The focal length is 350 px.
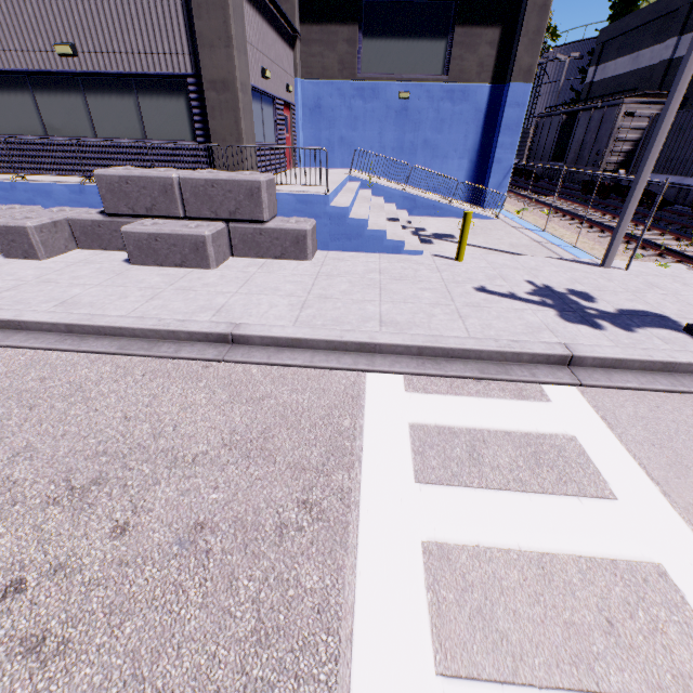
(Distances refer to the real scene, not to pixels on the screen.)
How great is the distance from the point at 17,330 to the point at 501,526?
7.24 metres

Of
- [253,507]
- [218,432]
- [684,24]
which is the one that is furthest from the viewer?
[684,24]

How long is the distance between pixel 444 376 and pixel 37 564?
4480 mm

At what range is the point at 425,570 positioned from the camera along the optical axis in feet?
8.66

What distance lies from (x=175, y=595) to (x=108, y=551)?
70 centimetres

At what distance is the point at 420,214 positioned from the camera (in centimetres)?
1478

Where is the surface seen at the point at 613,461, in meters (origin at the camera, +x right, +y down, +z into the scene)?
(2.79, 1.20, 3.62)

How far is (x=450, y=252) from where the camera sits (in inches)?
376

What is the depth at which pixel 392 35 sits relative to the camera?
1469cm

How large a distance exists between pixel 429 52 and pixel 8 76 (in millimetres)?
14850

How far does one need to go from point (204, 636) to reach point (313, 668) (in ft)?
2.43

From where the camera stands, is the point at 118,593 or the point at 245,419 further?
the point at 245,419

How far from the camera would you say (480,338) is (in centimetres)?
526

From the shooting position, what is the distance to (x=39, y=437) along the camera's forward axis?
367 centimetres

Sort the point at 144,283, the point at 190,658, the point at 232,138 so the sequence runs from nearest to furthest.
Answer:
the point at 190,658, the point at 144,283, the point at 232,138

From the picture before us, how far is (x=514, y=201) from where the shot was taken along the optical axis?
64.3 feet

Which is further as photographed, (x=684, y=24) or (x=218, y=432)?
(x=684, y=24)

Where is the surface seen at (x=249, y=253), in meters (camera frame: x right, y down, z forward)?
(-2.38, -2.28, 8.52)

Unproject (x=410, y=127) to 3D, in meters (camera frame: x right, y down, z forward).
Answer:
(3.01, -10.23, 16.17)

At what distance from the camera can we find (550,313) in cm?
620

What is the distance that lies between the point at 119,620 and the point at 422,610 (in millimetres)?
2045

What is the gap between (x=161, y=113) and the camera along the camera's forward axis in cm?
962

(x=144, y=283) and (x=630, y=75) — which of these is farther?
(x=630, y=75)
